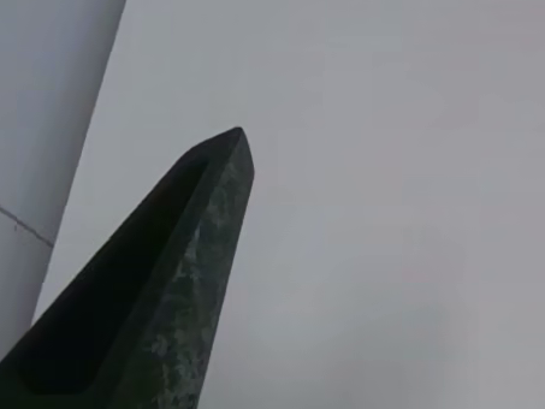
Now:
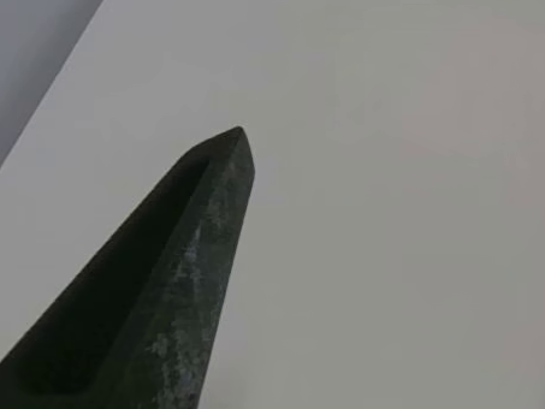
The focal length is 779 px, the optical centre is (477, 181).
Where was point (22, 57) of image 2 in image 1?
[84, 18]
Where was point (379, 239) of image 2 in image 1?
[425, 273]
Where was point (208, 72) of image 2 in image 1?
[263, 62]
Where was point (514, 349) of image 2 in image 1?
[526, 386]
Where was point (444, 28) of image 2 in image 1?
[476, 51]
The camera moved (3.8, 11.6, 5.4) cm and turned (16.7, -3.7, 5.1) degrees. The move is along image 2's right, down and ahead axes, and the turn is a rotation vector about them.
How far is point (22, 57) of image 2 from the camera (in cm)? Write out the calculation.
Same point in image 1: (84, 18)
Lens distortion: too large to triangulate
Depth by eye ≈ 38.1 cm
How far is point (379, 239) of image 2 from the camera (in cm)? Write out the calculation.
Same point in image 1: (425, 273)
Lens distortion: small
Without the rotation = (425, 273) rotated by (-16.7, 3.7, -5.1) degrees = (493, 520)
Shift in y = 520 - 239 = 281 px
Pixels from centre = 520 - 181 = 339 px
Depth = (focal length * move down - pixels from centre * move ahead) / shift = (779 * 11.6 - 339 * 5.4) / 281 = (9036.4 - 1830.6) / 281 = 7205.8 / 281 = 25.6 cm
